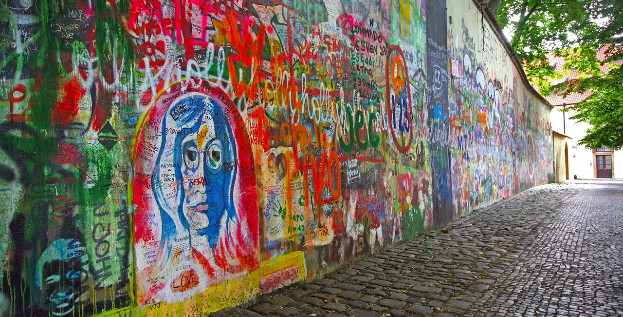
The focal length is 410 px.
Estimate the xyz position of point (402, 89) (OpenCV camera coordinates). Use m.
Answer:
(1.47, -1.12, 6.69)

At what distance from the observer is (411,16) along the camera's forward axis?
23.1ft

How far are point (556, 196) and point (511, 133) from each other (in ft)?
9.28

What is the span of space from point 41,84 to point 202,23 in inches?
53.3

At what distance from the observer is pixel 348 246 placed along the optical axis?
16.7 feet

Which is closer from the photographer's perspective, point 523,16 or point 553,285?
point 553,285

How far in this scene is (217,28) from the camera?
11.3ft

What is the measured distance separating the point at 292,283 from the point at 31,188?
8.41ft

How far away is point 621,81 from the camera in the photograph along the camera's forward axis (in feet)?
57.0

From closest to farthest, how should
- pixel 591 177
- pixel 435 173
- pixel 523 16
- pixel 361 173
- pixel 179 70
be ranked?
pixel 179 70 → pixel 361 173 → pixel 435 173 → pixel 523 16 → pixel 591 177

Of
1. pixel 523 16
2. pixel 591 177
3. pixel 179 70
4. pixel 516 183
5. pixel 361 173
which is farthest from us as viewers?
pixel 591 177

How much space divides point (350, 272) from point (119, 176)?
2.94 metres

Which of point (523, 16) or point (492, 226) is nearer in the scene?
point (492, 226)

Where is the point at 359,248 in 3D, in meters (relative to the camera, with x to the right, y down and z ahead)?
(0.62, 1.16, 5.31)

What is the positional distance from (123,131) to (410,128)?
5120mm

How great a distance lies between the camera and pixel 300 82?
4.43m

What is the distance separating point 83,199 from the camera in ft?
8.25

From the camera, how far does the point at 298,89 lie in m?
4.41

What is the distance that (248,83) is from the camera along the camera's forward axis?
376cm

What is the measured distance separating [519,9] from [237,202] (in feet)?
76.3

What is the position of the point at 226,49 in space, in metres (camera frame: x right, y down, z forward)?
(-0.73, -0.93, 3.54)

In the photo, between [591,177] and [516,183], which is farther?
[591,177]

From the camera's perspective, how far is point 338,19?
5.14 meters
